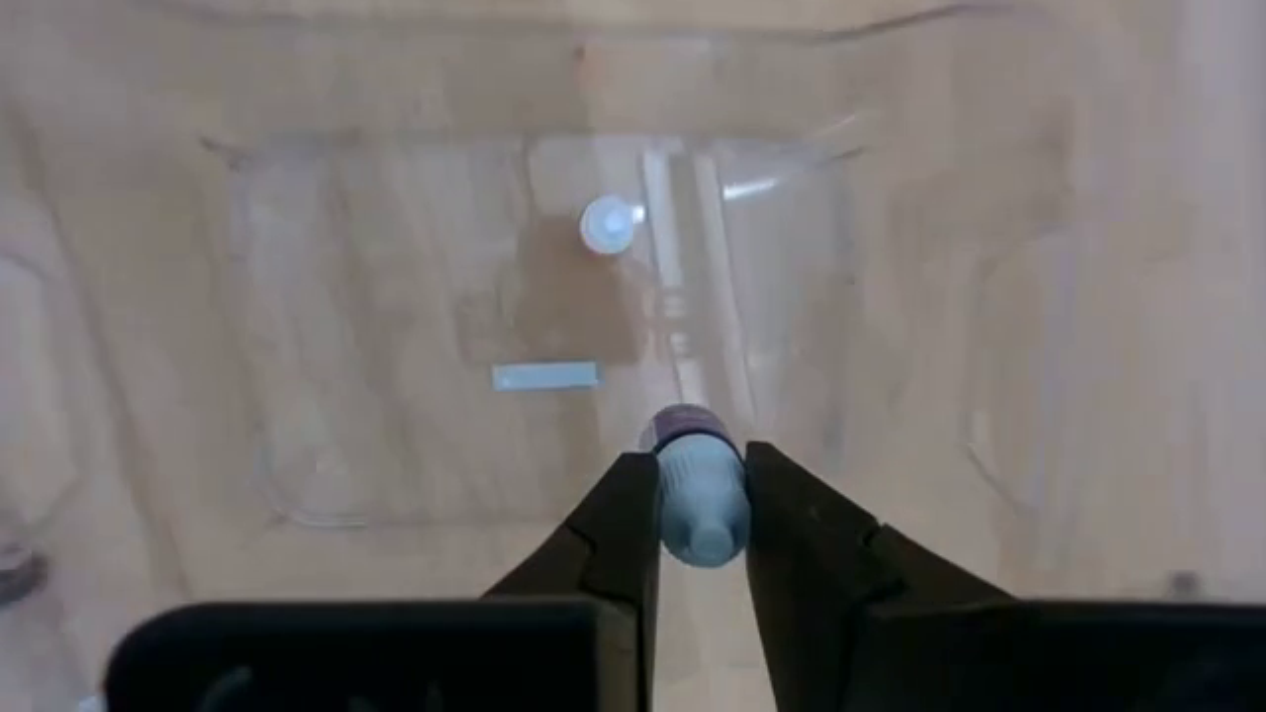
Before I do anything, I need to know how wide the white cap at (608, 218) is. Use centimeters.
1.9cm

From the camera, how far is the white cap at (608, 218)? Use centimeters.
22.9cm

